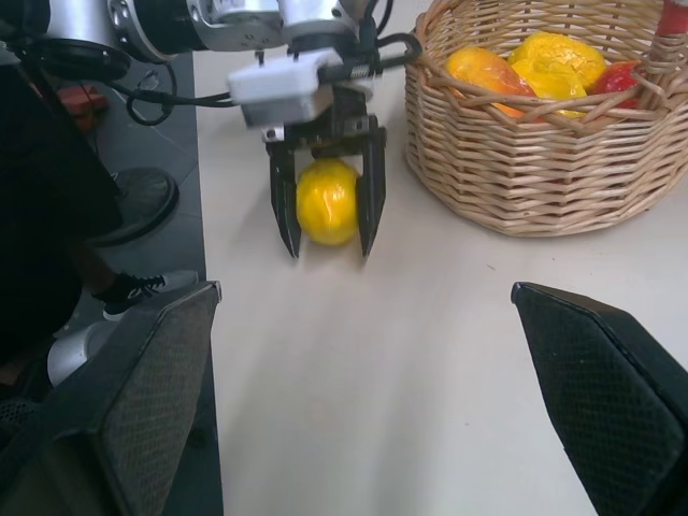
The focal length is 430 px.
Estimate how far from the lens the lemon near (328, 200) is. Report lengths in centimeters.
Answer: 27.0
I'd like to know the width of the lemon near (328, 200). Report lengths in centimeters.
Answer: 4.0
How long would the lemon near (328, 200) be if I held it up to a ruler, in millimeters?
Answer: 59
